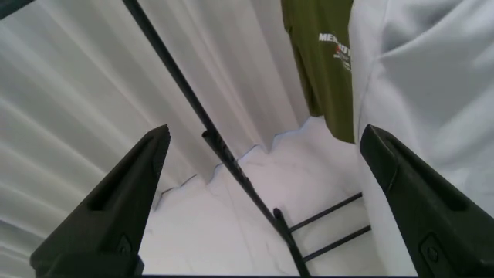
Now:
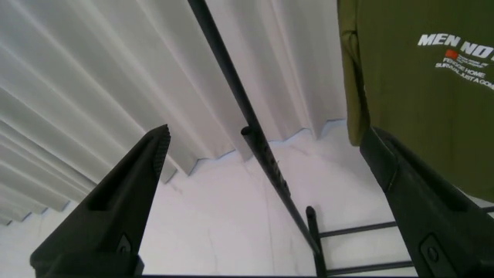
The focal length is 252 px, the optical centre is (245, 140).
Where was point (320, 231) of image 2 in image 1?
[289, 226]
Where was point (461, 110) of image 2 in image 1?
[354, 87]
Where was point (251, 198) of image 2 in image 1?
[221, 215]
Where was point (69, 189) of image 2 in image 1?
[19, 259]
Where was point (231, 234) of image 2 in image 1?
[209, 253]
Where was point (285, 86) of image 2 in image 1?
[232, 107]
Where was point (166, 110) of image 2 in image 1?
[123, 148]
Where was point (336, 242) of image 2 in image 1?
[304, 232]
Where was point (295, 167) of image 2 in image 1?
[255, 177]
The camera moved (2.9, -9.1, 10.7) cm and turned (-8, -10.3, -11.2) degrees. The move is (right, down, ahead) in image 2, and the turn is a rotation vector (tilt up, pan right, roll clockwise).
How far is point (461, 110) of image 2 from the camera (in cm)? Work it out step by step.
In image 1: (354, 87)
Lens distortion: small
With the camera's turn undone = (354, 87) rotated by (8, 10.3, 11.2) degrees = (432, 72)
Parallax in y = 72 - 110 = -38 px
Pixels from centre = 72 - 140 = -68 px
Depth = (focal length * move down - pixels from centre * move ahead) / parallax = (252 * (-9.1) - (-68) * 10.7) / (-38) = (-2293.2 - (-727.6)) / (-38) = -1565.6 / (-38) = 41.2 cm
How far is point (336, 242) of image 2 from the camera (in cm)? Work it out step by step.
In image 1: (304, 232)
Lens distortion: small
With the camera's turn undone = (304, 232) rotated by (8, 10.3, 11.2) degrees = (334, 212)
Parallax in y = 212 - 242 = -30 px
Pixels from centre = 212 - 140 = 72 px
Depth = (focal length * move down - pixels from centre * move ahead) / parallax = (252 * (-9.1) - 72 * 10.7) / (-30) = (-2293.2 - 770.4) / (-30) = -3063.6 / (-30) = 102.1 cm
